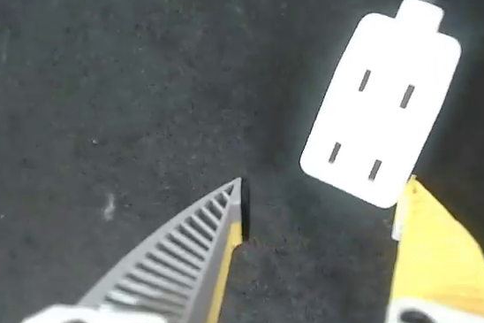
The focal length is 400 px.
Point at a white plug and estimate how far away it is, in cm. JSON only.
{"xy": [387, 90], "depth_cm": 11.2}
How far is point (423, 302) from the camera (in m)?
0.076
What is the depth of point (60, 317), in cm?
7.3
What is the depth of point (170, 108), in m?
0.145
